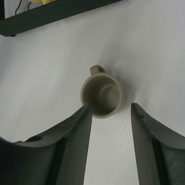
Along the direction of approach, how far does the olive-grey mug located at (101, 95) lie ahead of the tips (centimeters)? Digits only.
9
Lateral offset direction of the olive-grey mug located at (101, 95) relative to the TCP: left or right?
left
